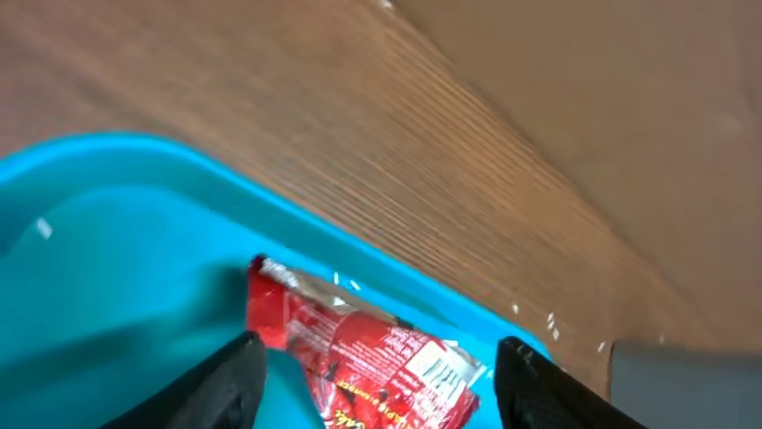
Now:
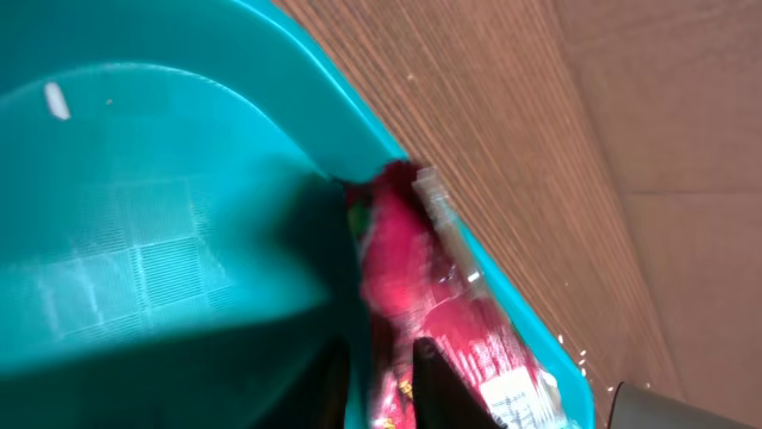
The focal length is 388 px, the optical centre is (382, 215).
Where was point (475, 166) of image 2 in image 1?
[372, 185]
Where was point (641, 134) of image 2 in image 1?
[544, 115]
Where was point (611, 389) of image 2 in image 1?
[603, 347]
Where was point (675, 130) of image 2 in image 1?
[568, 105]
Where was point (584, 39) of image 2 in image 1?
[461, 58]
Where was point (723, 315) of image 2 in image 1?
[711, 253]
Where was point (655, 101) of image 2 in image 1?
[539, 88]
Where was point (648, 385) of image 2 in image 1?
[661, 337]
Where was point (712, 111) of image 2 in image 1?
[585, 83]
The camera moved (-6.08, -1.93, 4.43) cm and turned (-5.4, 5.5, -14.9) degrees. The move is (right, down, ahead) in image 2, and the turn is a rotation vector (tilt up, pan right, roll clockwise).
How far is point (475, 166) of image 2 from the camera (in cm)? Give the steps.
Match in image 1: (372, 185)
Lens distortion: small
With the camera's turn undone = (372, 185) rotated by (5.4, -5.5, 14.9) degrees = (348, 141)
Disparity in x = 348 − 475 = -127 px
Pixels from centre = 348 − 382 = -34 px
Depth = (focal length × move right − pixels from centre × move ahead) ÷ disparity = (388 × (-6.08) − (-34) × 4.43) ÷ (-127) = (-2359.04 − (-150.62)) ÷ (-127) = -2208.42 ÷ (-127) = 17.4 cm
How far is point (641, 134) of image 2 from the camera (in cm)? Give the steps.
Match in image 1: (544, 115)
Lens distortion: small
With the camera's turn undone = (544, 115) rotated by (5.4, -5.5, 14.9) degrees = (530, 120)
Disparity in x = 530 − 641 = -111 px
Pixels from centre = 530 − 382 = 148 px
Depth = (focal length × move right − pixels from centre × move ahead) ÷ disparity = (388 × (-6.08) − 148 × 4.43) ÷ (-111) = (-2359.04 − 655.64) ÷ (-111) = -3014.68 ÷ (-111) = 27.2 cm
